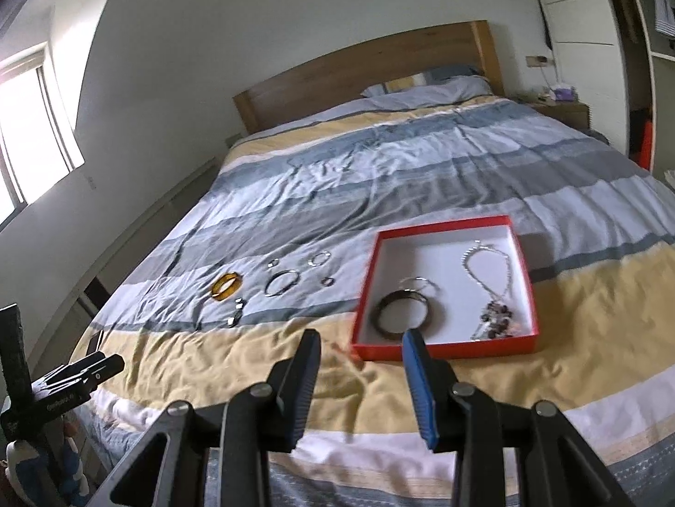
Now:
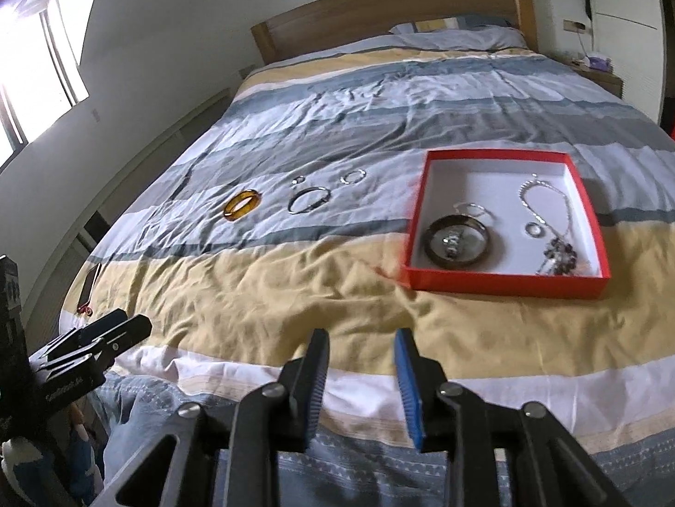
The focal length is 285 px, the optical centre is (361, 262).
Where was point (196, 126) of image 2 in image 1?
[187, 196]
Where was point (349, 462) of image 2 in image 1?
[308, 496]
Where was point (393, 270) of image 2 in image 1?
[346, 345]
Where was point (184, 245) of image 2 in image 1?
[178, 322]
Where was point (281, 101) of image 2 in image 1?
[262, 175]
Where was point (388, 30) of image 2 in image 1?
[361, 93]
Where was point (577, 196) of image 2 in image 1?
[516, 257]
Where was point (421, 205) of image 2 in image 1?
[370, 285]
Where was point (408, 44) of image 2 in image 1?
[378, 107]
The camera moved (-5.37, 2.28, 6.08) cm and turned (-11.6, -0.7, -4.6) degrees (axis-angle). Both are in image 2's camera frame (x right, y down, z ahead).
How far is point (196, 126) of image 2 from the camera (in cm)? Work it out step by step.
Same point in image 1: (187, 196)
Lens distortion: too large to triangulate
Depth by eye: about 161.6 cm
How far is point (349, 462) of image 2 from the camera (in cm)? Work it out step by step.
Same point in image 1: (308, 496)
Lens distortion: too large to triangulate
Depth by eye: about 16.6 cm
